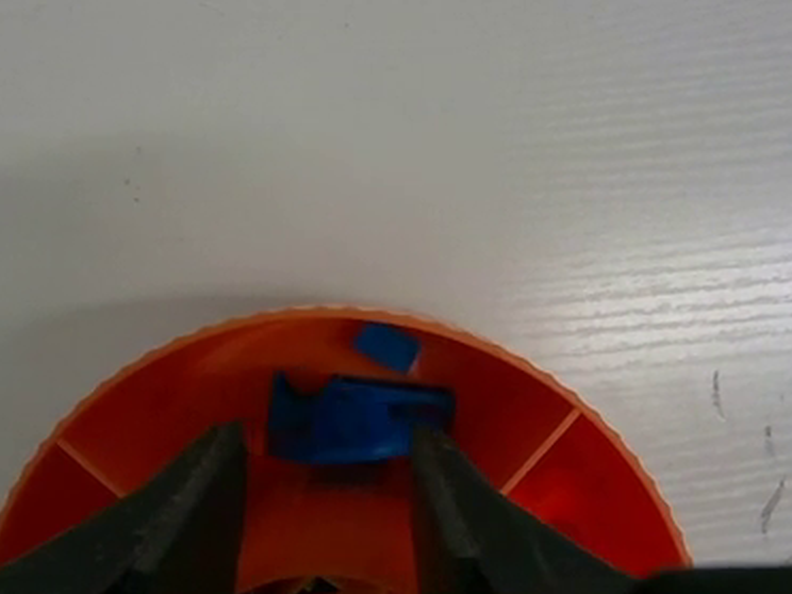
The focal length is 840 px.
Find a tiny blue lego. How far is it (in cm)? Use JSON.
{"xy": [356, 420], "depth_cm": 19.7}
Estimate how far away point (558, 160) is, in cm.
24.8
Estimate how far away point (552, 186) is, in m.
0.25
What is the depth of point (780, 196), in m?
0.25
